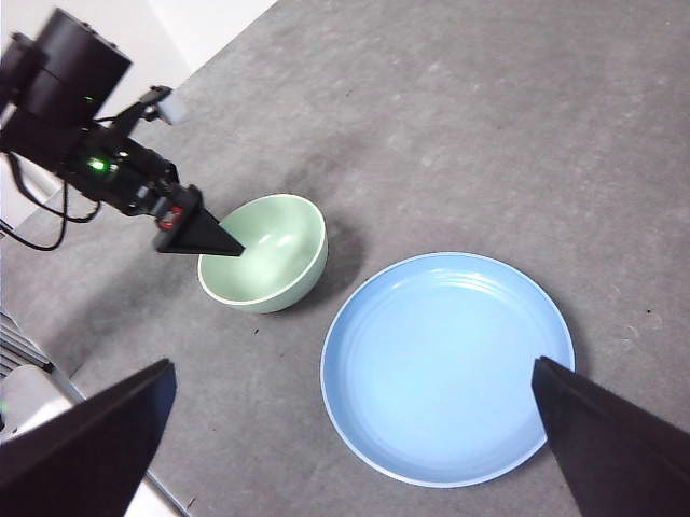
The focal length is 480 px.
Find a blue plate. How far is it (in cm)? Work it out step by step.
Location: (432, 347)
Edge pixels: (400, 480), (487, 257)
Span in the image = √((487 - 400)² + (480 - 257)²) = 239 px
Actual span ≈ 19.7 cm
Depth = focal length × actual span / span in the image = 480 × 19.7 / 239 = 39.6 cm
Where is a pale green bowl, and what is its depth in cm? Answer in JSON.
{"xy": [278, 228], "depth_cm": 54.1}
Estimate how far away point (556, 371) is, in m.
0.111
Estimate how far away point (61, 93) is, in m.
0.356
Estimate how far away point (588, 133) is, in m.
0.515
